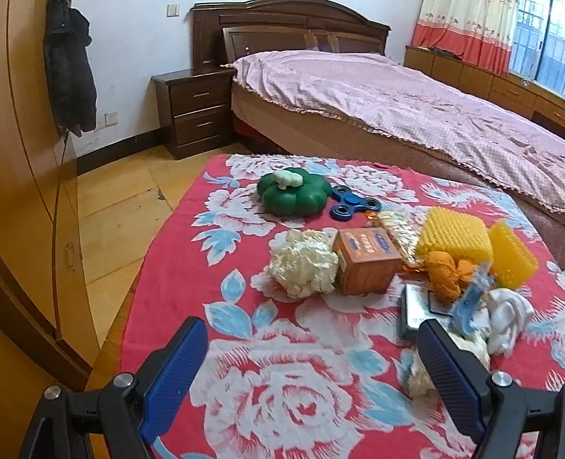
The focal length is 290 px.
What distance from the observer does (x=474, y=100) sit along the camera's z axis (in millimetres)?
1587

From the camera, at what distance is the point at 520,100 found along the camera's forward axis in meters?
1.94

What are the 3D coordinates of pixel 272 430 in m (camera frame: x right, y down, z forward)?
(-0.011, 0.139, 0.164)

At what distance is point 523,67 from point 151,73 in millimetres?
3758

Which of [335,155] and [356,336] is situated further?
[335,155]

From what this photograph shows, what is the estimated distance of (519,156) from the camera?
73.5 cm

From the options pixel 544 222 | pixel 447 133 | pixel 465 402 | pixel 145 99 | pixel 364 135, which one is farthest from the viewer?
pixel 145 99

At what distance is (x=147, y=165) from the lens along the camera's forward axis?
1.64m

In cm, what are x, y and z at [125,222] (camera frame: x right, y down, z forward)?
(-75.1, -4.2, 122.1)

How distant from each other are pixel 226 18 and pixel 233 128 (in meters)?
0.83

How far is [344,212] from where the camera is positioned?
359 millimetres

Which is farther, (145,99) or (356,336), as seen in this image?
(145,99)

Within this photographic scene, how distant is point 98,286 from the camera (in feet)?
3.05

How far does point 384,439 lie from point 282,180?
28.5 centimetres

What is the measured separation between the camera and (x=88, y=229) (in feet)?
3.86

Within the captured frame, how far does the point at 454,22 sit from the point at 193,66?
2936 mm

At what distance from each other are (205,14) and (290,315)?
202.2 cm

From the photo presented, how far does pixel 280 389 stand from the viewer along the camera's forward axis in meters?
0.19

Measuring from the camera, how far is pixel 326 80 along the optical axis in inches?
50.99

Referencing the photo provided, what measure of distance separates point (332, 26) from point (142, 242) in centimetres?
230.6

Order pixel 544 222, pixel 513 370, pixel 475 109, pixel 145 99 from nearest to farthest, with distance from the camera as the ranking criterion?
pixel 513 370 < pixel 544 222 < pixel 475 109 < pixel 145 99

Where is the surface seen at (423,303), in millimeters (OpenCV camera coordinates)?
(124, 65, 226)

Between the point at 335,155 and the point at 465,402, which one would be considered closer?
the point at 465,402
